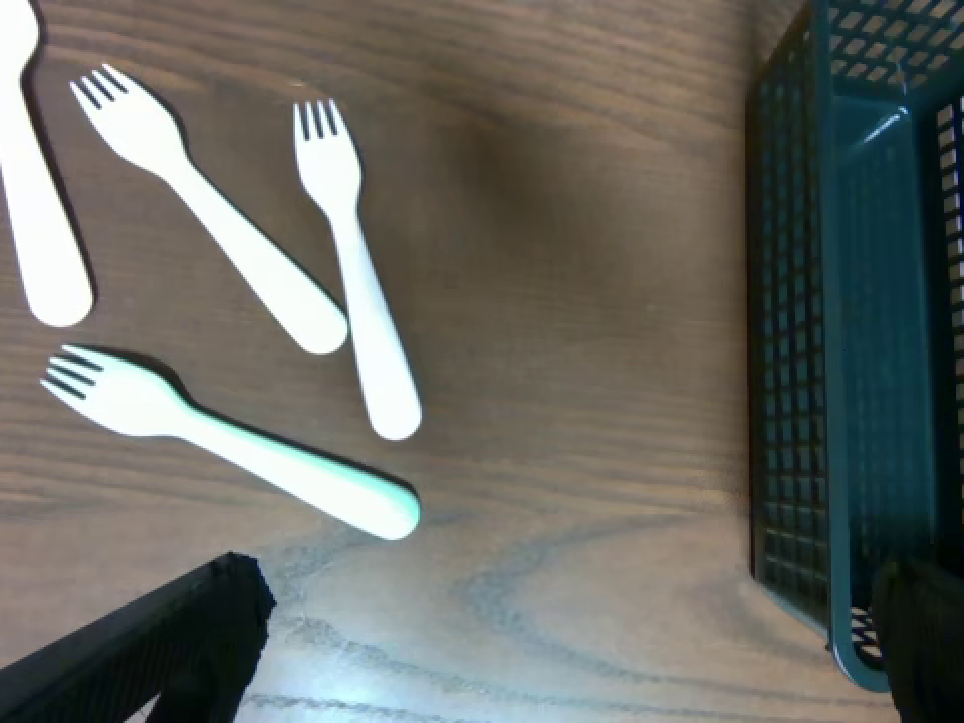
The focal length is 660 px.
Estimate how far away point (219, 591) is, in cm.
8.6
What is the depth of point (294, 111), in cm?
29.4
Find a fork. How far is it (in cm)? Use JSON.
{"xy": [137, 127], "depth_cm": 27.3}
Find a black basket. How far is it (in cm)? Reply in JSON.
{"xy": [934, 440], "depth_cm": 33.0}
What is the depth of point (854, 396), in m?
0.329
